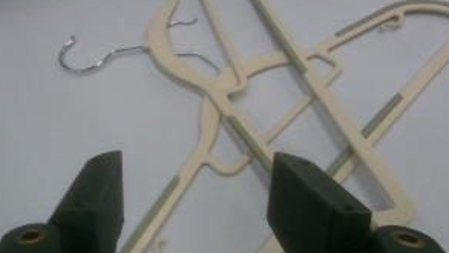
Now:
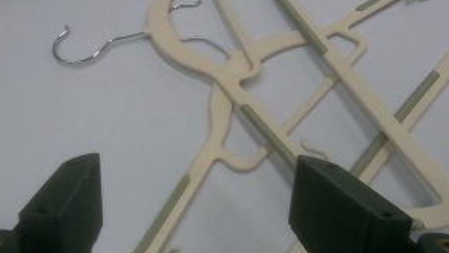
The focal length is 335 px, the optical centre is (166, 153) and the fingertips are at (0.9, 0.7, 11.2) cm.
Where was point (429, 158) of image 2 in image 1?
[388, 170]
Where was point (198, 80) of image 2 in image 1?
[190, 92]
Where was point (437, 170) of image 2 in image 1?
[393, 180]
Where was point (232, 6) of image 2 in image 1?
[224, 26]
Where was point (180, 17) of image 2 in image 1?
[176, 33]
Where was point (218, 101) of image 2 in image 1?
[207, 112]
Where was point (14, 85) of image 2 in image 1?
[22, 88]
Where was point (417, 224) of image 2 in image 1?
[372, 224]
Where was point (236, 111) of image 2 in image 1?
[223, 121]
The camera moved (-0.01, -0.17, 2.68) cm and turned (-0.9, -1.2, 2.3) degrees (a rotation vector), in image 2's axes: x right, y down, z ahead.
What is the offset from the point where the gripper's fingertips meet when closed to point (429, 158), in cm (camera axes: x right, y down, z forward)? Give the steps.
Same point in image 1: (388, 170)
Lens distortion: small
With the camera's turn undone = (388, 170) rotated by (0.9, 1.2, -2.3) degrees = (399, 156)
Parallax in x = 399 − 429 = -30 px
Pixels from centre = 399 − 166 = 233 px
Depth = (focal length × move right − pixels from centre × move ahead) ÷ parallax = (335 × (-0.01) − 233 × 2.68) ÷ (-30) = (-3.35 − 624.44) ÷ (-30) = -627.79 ÷ (-30) = 20.9 cm
Right of the camera ≈ 16.7 cm
Down from the camera ≈ 0.3 cm
Offset = (right, down, depth) − fingertips = (16.7, 0.3, 20.9) − (0.9, 0.7, 11.2) = (15.8, -0.4, 9.7) cm
Between the fingers? no
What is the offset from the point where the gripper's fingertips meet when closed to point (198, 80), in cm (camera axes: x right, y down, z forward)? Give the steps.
Same point in image 1: (190, 92)
Lens distortion: small
With the camera's turn undone = (190, 92) rotated by (0.9, 1.2, -2.3) degrees = (195, 85)
Parallax in y = 85 − 80 = 5 px, too small to triangulate
Estimated depth ≈ 25.2 cm
Right of the camera = (x − centre x) × depth ÷ focal length = (198 − 166) × 25.2 ÷ 335 = 2.4 cm
Down from the camera = (y − centre y) × depth ÷ focal length = (80 − 153) × 25.2 ÷ 335 = -5.5 cm
Offset = (right, down, depth) − fingertips = (2.4, -5.5, 25.2) − (0.9, 0.7, 11.2) = (1.5, -6.2, 14.0) cm
Between the fingers? no
